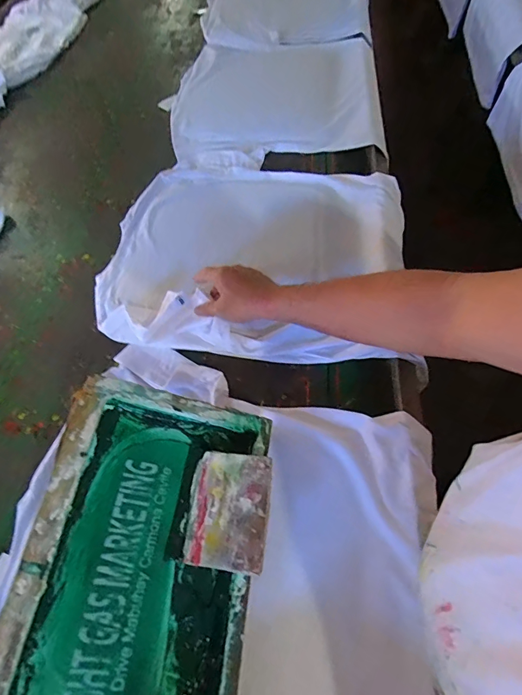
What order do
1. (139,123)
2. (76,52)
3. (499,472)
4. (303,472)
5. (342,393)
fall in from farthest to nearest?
(76,52) > (139,123) > (342,393) > (303,472) > (499,472)

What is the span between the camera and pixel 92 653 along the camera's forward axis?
400 millimetres

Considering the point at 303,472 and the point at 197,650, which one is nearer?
the point at 197,650

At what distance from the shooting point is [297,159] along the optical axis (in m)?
0.918

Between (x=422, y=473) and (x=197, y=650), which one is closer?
(x=197, y=650)

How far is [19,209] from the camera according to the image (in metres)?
0.878

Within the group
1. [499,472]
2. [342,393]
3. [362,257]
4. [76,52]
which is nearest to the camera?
[499,472]

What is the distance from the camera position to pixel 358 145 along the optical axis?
0.888 metres

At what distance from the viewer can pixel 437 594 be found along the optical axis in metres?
0.371

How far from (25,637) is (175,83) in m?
1.272

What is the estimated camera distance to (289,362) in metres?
0.638

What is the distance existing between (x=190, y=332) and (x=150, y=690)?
17.71 inches

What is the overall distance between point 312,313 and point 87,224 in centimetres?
58.0

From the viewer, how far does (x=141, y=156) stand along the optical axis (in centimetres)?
93.3

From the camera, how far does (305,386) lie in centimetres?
62.3

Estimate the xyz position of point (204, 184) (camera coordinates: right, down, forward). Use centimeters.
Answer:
(-11.9, -34.1, 83.3)

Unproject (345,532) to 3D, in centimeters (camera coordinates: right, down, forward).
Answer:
(10.7, 23.4, 50.5)

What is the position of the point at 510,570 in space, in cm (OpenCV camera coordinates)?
(18.1, 16.2, 29.0)

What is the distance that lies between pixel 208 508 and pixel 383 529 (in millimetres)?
220

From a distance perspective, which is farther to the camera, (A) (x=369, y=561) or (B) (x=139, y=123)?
(B) (x=139, y=123)

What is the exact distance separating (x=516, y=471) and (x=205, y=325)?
0.474 meters

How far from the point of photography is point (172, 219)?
79.5cm

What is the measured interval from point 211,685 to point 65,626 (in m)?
0.165
